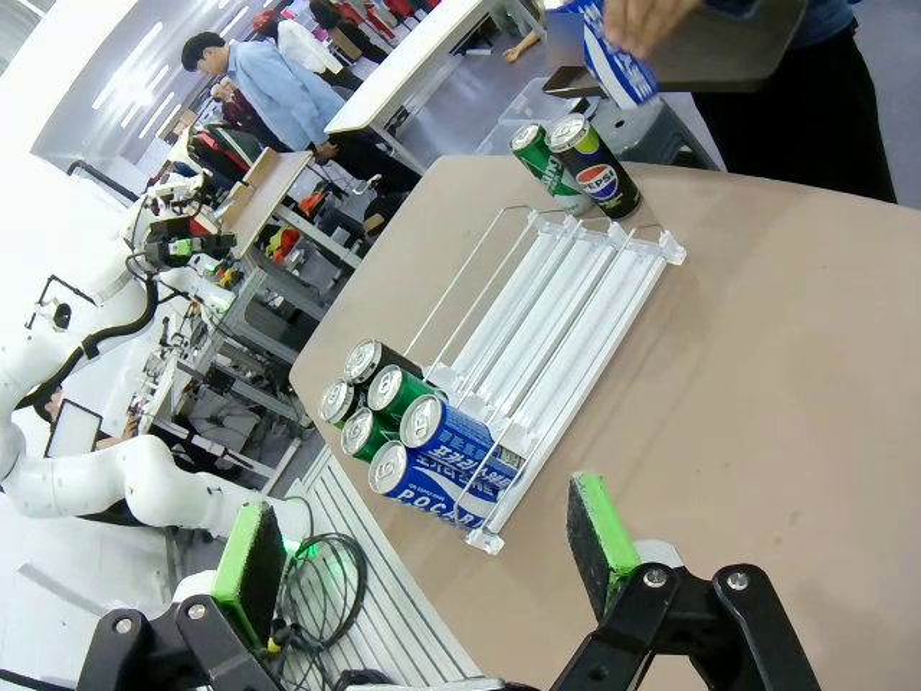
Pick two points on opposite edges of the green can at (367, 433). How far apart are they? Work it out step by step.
Real size: about 5.2 cm
Endpoints: (347, 454), (383, 418)
Size in pixels = sqrt((383 - 347)^2 + (454 - 418)^2) = 51 px
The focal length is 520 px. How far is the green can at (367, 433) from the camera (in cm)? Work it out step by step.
Distance from the camera = focal length * real size / size in pixels = 520 * 5.2 / 51 = 53.0 cm
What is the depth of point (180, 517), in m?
0.816
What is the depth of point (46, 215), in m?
2.758
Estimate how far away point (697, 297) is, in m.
0.493
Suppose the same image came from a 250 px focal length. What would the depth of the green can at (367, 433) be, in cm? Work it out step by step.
Distance from the camera = focal length * real size / size in pixels = 250 * 5.2 / 51 = 25.5 cm
